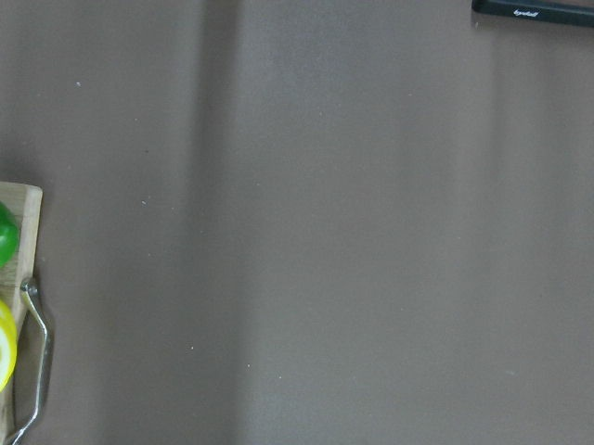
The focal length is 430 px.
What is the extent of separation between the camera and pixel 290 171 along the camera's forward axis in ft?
0.953

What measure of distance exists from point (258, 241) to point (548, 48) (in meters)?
0.240

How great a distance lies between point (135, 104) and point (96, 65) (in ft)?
0.124

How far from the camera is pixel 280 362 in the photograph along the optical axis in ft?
0.943

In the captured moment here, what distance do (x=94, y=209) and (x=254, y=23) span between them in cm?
16.7

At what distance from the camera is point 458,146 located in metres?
0.293

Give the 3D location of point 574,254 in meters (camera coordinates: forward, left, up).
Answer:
(0.292, -0.188, -0.023)

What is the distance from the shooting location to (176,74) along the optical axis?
11.46 inches

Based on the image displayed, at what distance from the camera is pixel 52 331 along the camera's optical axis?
0.285 metres

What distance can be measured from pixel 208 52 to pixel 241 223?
0.391 ft

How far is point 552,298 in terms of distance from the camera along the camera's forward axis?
0.955 ft

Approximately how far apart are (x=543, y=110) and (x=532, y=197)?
0.060 m

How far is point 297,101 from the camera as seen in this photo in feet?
0.958

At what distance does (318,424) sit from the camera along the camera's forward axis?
0.941ft

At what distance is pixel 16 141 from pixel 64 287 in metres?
0.104

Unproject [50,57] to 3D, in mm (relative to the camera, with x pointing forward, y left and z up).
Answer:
(290, 168, 111)

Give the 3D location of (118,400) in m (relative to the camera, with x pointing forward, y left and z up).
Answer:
(0.285, 0.120, -0.120)

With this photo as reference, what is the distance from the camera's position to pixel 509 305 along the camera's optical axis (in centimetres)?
29.0
